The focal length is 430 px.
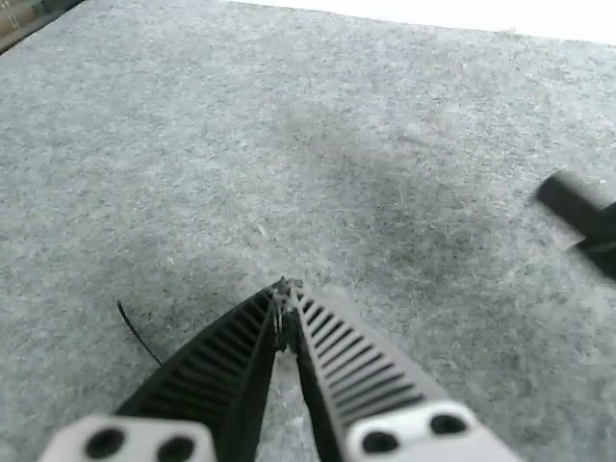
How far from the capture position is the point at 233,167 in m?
0.300

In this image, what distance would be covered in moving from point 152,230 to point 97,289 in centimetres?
4.6

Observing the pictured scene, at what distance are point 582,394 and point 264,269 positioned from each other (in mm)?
162

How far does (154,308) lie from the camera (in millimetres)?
232

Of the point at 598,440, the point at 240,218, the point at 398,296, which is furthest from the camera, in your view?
the point at 240,218

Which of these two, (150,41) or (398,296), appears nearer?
(398,296)

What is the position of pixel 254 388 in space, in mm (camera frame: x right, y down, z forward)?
(-12, 35, 96)

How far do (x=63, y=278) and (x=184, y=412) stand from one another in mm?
205

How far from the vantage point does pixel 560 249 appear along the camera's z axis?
9.39 inches

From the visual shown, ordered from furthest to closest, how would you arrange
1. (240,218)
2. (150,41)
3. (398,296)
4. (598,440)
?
(150,41) > (240,218) > (398,296) > (598,440)

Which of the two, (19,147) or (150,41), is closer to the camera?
(19,147)

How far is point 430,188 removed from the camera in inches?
10.84

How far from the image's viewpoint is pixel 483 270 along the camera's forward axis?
0.766ft

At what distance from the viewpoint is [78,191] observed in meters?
0.296

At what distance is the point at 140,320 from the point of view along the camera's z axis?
8.97 inches

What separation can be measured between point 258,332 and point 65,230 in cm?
21.7

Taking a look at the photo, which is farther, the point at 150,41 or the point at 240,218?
the point at 150,41

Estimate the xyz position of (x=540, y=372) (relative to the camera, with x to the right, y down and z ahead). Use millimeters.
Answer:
(104, 64, 197)

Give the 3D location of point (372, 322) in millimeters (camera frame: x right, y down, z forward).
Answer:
(32, 47, 218)

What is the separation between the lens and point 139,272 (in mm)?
248

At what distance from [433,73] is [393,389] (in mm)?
328

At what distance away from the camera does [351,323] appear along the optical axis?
0.107m

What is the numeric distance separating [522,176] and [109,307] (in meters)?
0.258
